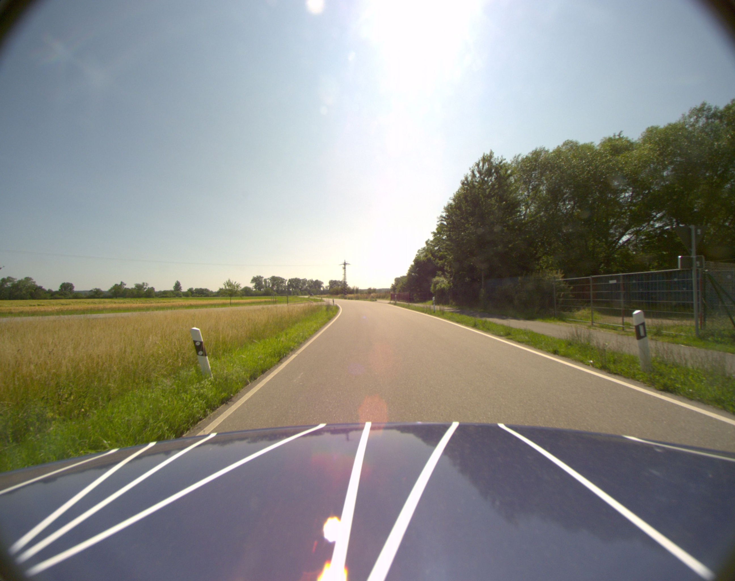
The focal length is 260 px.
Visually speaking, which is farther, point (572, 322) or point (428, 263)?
point (428, 263)

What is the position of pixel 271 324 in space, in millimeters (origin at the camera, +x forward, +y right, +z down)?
(10987, -4159, 1312)

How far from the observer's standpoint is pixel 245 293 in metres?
42.0

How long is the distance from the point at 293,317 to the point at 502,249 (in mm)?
16490

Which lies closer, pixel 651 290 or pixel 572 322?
pixel 572 322

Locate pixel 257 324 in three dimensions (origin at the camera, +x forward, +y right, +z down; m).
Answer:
(9.47, -4.11, 1.14)

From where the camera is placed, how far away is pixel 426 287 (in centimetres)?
3448

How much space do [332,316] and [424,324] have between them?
6.84 metres

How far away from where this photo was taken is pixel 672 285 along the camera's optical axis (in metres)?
19.0

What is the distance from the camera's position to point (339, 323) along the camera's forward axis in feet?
46.2

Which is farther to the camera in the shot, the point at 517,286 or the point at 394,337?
the point at 517,286

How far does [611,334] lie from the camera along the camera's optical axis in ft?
28.1

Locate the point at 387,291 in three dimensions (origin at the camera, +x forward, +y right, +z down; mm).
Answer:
(50477, 3674, -435)

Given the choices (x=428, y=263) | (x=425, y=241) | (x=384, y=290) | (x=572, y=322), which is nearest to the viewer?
(x=572, y=322)

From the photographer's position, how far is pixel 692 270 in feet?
21.3

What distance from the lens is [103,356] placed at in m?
4.27

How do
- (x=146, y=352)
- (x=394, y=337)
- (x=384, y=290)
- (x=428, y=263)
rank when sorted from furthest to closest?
(x=384, y=290) → (x=428, y=263) → (x=394, y=337) → (x=146, y=352)

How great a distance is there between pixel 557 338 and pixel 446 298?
16776 millimetres

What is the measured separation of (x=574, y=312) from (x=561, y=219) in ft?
40.1

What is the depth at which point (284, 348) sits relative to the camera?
22.1ft

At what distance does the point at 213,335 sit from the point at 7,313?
38.2 metres

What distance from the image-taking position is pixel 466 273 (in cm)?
3039

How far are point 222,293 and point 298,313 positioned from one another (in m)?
30.0
